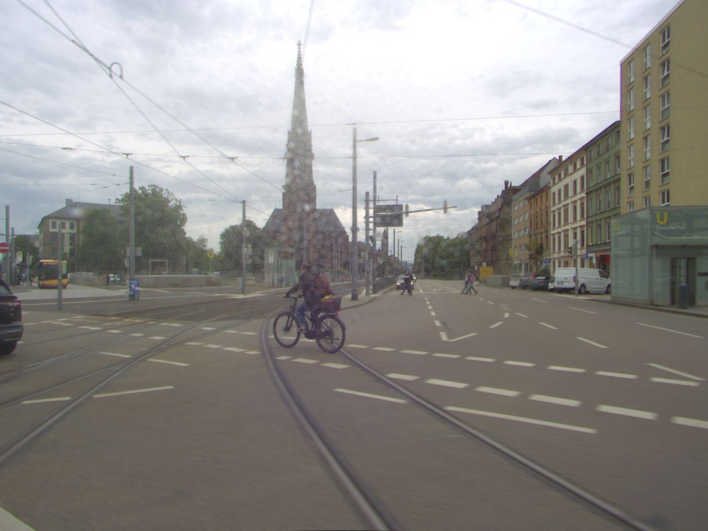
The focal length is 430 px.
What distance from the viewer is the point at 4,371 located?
672 cm

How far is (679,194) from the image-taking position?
36415mm

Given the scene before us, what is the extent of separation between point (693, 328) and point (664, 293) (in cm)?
810

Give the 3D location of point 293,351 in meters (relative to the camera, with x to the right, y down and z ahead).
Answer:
(-1.24, 1.66, 8.72)

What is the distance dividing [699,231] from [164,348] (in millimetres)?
21848

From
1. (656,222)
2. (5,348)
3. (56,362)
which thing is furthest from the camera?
(656,222)

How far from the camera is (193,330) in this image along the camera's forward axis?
11.7 metres

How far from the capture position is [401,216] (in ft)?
100

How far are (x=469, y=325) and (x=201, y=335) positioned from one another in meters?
7.52

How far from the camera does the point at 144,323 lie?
1320cm

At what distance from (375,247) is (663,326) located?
73.2 ft

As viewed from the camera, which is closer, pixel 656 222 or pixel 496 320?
pixel 496 320

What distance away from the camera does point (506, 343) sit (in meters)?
9.35

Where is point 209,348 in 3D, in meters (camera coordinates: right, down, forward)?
(-3.01, 1.65, 8.92)

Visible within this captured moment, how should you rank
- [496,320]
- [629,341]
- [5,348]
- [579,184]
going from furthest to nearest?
[579,184] → [496,320] → [629,341] → [5,348]

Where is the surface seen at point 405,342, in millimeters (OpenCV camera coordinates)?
(1134, 1632, 9527)

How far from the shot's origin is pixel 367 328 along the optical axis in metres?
12.1

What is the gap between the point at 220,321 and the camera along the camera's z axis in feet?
46.0

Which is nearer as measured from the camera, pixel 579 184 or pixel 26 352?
pixel 26 352

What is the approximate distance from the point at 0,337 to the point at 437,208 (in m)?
26.1

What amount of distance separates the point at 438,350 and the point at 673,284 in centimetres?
1632

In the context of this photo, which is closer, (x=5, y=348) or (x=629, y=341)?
(x=5, y=348)

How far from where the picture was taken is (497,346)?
353 inches
